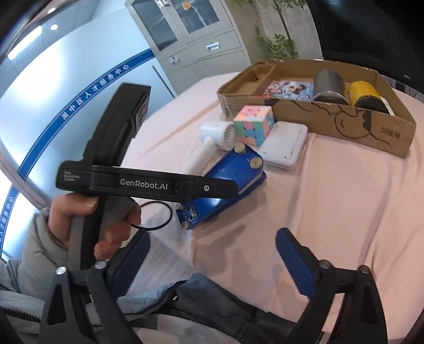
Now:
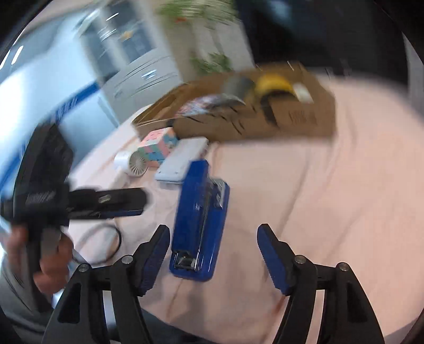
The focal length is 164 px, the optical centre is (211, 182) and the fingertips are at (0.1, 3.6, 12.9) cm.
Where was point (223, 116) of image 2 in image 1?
[328, 110]
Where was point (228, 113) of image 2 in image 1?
[332, 108]
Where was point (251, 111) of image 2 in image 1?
[353, 112]
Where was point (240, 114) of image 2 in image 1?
[344, 112]
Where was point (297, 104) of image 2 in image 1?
[390, 117]
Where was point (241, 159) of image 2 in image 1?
[338, 157]
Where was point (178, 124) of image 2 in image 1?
[279, 105]
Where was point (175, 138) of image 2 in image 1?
[272, 119]
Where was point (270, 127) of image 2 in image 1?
[363, 131]
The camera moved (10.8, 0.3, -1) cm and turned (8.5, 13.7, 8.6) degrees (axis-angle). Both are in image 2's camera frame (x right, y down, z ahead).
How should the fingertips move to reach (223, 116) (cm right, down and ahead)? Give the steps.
Same point in image 1: (328, 110)
Lens distortion: too large to triangulate
Depth ≈ 29.4 cm
Right of the camera ≈ 2.2 cm
Down from the camera ≈ -12.5 cm
Offset = (right, down, depth) − fingertips = (2.2, -12.5, 29.4) − (0.1, 3.6, 12.9) = (2.1, -16.1, 16.5) cm
Would the fingertips close on that exact spot? no
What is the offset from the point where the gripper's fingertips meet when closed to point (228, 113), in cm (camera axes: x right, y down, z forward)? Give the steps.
Same point in image 1: (332, 108)
Lens distortion: too large to triangulate
Depth ≈ 28.8 cm
Right of the camera ≈ 3.1 cm
Down from the camera ≈ -12.9 cm
Offset = (right, down, depth) − fingertips = (3.1, -12.9, 28.8) − (0.1, 3.6, 12.9) = (3.0, -16.5, 15.9) cm
Would the fingertips close on that exact spot? no
